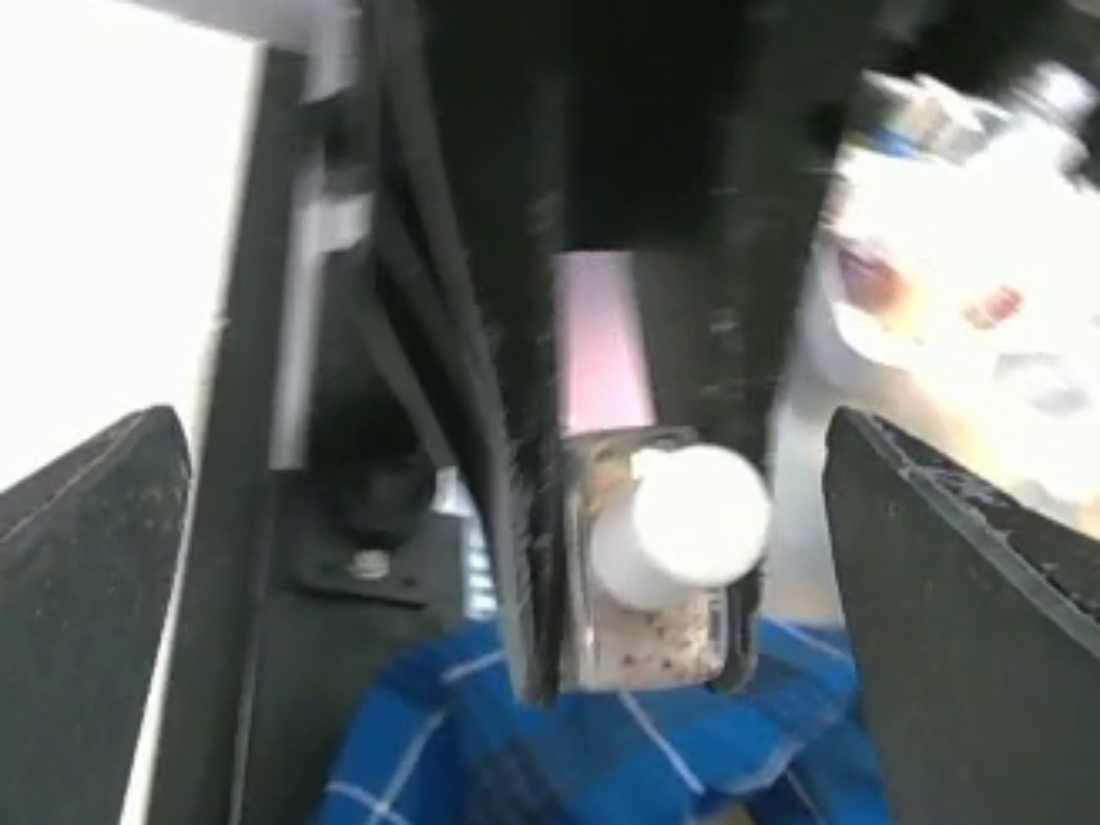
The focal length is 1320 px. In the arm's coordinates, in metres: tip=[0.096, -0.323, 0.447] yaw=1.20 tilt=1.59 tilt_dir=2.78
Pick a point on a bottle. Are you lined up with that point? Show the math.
Bottle: at (652, 568)
Where the gripper would land if lowered vertically: below the picture
Error right in the picture ~ 0.027 m
Error up in the picture ~ -0.003 m
Picture right, in the arm's axes = (cos(yaw), sin(yaw)) = (cos(1.20), sin(1.20)) = (0.362, 0.932)
Picture up, in the arm's axes = (-sin(yaw), cos(yaw)) = (-0.932, 0.362)
Move = error right * picture right + error up * picture up = 0.027 * (0.362, 0.932) + (-0.003) * (-0.932, 0.362) = (0.013, 0.024) m
New position = tip + move = (0.096, -0.323) + (0.013, 0.024) = (0.109, -0.299) m
Length of the move = sqrt(0.013**2 + 0.024**2) = 0.027 m
Lined up (within 0.02 m)? 0.027 >= 0.02, so no
